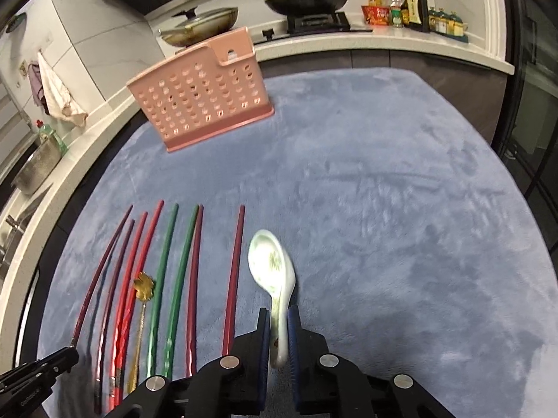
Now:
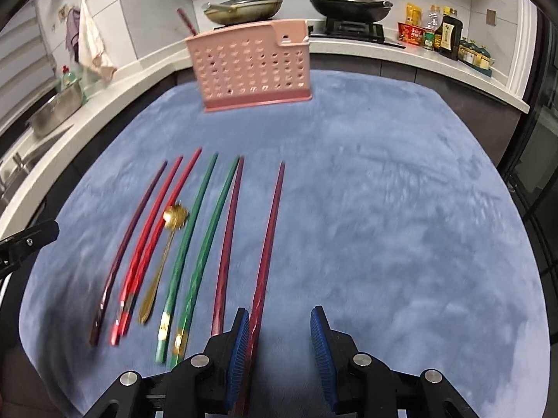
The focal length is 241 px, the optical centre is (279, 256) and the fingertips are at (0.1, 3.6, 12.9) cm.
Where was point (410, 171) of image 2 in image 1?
[391, 184]
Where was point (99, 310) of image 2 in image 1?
[97, 383]
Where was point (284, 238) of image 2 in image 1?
[247, 301]
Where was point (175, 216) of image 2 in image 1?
[144, 286]
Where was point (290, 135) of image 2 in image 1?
[250, 166]
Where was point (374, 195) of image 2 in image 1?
[348, 228]
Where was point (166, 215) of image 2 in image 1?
[136, 286]
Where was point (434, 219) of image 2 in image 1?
[425, 244]
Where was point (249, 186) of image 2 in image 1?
[209, 243]
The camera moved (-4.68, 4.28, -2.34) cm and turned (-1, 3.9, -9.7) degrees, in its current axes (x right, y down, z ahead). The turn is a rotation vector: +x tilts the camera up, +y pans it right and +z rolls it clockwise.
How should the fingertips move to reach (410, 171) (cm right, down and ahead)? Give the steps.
Same point in image 1: (391, 184)
Lens distortion: too large to triangulate
Depth by eye ~ 23.3 cm
Right of the camera ~ 14.9 cm
Down from the camera ~ -9.7 cm
Offset = (right, down, depth) - fingertips = (14.9, -9.7, 23.3) - (0.1, 3.6, 12.9) = (14.8, -13.3, 10.4) cm
If I closed now, would that point be between the fingertips? no
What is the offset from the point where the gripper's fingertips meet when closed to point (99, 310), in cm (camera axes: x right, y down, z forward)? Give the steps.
Same point in image 1: (97, 383)
Lens distortion: too large to triangulate
Depth by eye ~ 18.2 cm
Right of the camera ~ -17.5 cm
Down from the camera ~ 5.3 cm
Offset = (right, down, depth) - fingertips = (-17.5, 5.3, 18.2) - (0.1, 3.6, 12.9) = (-17.6, 1.7, 5.3) cm
If I closed now, would that point be between the fingertips? no
